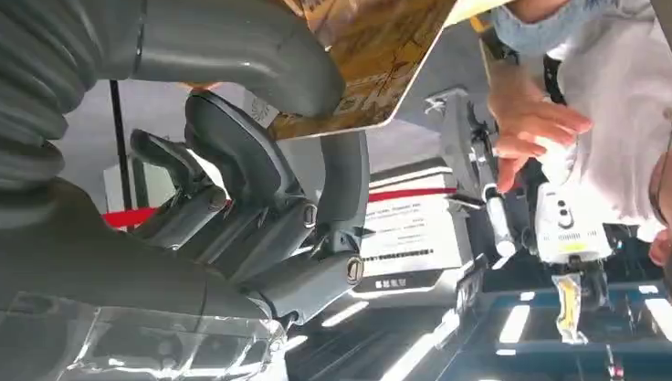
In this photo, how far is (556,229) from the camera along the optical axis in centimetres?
174.6

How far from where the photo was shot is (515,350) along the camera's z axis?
3.82 meters

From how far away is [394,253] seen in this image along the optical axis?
6.61 m

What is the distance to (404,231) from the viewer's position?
21.252 ft

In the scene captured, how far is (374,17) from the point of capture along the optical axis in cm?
19.1

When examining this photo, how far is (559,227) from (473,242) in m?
4.68

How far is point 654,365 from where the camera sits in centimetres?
340.9

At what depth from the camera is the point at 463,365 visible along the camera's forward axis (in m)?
3.94

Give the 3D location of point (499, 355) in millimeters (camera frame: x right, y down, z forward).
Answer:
(1618, 1634, 3900)

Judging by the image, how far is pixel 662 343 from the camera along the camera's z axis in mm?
3374

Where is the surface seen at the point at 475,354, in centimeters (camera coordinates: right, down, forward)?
(141.9, 167.8, 403.0)

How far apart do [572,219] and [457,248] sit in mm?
4472

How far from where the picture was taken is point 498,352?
153.65 inches

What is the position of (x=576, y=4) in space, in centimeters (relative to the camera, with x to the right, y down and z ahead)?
(32.1, -24.9, 52.3)
